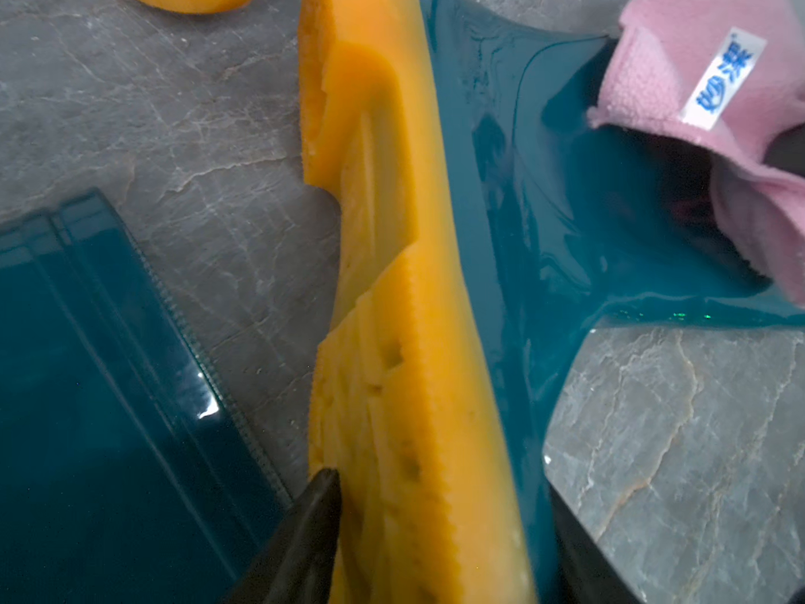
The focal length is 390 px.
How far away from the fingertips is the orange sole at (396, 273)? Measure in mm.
The orange sole at (396, 273) is located 54 millimetres from the end effector's fingertips.
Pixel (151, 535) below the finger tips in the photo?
Yes.
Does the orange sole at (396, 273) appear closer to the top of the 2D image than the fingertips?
Yes.
